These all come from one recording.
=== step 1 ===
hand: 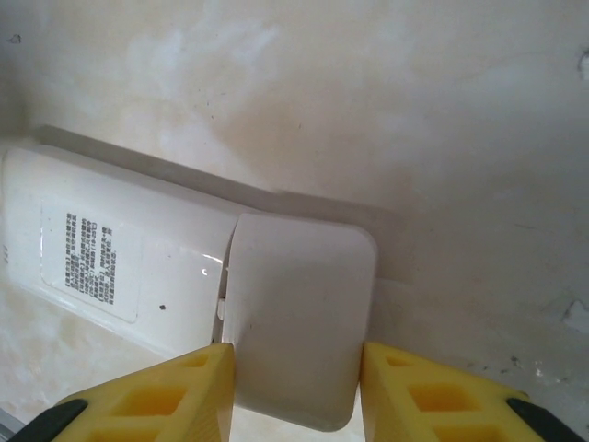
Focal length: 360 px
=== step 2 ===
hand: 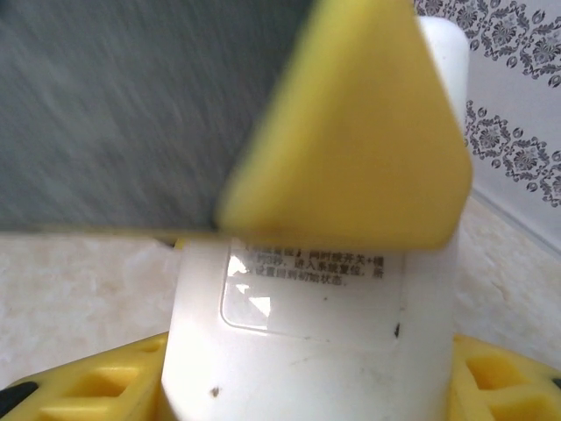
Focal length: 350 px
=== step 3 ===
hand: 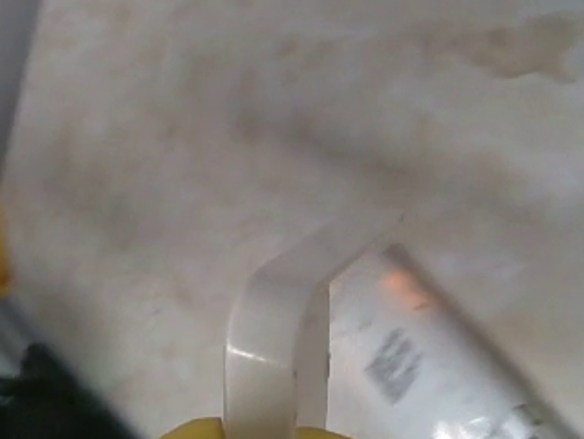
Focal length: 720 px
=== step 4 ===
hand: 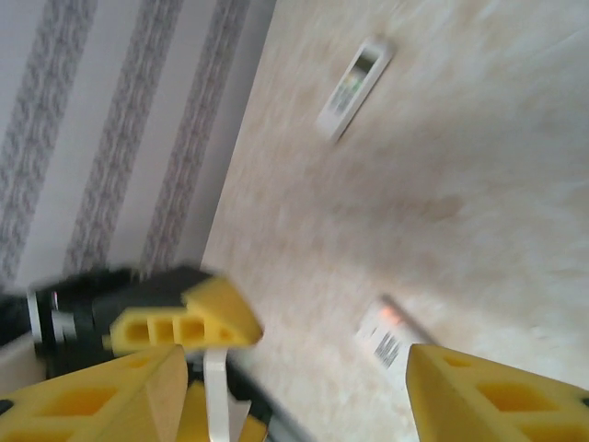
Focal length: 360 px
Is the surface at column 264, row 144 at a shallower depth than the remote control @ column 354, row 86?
nope

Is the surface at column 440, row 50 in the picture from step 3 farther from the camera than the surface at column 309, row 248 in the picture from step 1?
yep

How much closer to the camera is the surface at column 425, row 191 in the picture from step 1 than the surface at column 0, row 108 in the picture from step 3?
0.639 metres

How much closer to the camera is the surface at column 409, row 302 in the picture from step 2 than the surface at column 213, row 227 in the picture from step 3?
0.376 metres

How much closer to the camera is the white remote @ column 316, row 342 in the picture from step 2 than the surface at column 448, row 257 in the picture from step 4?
0.268 metres

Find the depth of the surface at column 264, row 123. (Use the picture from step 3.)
0.411 metres

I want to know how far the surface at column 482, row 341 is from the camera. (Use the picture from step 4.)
0.288 metres

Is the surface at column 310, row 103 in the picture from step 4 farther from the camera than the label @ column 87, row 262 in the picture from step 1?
yep

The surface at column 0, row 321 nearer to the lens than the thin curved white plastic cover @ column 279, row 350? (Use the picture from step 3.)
nope

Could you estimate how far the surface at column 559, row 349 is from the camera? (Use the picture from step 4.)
0.248 metres

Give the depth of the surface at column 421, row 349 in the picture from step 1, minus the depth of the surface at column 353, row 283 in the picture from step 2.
0.037 metres

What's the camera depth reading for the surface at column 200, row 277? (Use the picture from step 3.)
0.440 metres

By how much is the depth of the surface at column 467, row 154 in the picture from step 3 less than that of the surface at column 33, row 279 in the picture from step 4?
0.334 metres

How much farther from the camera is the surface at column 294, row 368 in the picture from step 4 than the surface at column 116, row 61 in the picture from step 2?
0.425 metres

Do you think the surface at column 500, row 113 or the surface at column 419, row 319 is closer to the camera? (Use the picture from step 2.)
the surface at column 419, row 319

